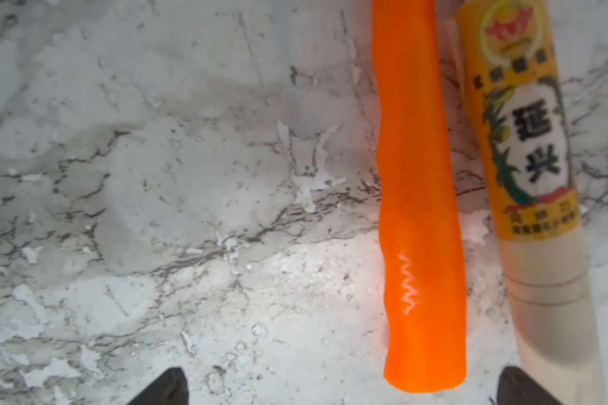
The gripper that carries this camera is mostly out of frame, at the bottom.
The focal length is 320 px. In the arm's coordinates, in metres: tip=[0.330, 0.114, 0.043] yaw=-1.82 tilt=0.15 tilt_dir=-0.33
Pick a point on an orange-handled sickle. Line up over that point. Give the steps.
Orange-handled sickle: pixel (419, 217)
Going straight down, the gripper lands at: (334, 308)
Offset right in the picture ≈ 0.027 m
Offset up in the picture ≈ 0.042 m
Picture right, in the arm's axes = (cos(yaw), sin(yaw)) = (cos(-1.82), sin(-1.82)) = (-0.247, -0.969)
Picture up, in the arm's axes = (-sin(yaw), cos(yaw)) = (0.969, -0.247)
Move = offset right × picture right + offset up × picture up = 0.027 × (-0.247, -0.969) + 0.042 × (0.969, -0.247) = (0.034, -0.037) m
New position = tip + move = (0.330, 0.114) + (0.034, -0.037) = (0.364, 0.077) m
Length of the move = √(0.034² + (-0.037)²) = 0.050 m
Lined up before the move (within 0.02 m)? 0.050 ≥ 0.02, so no
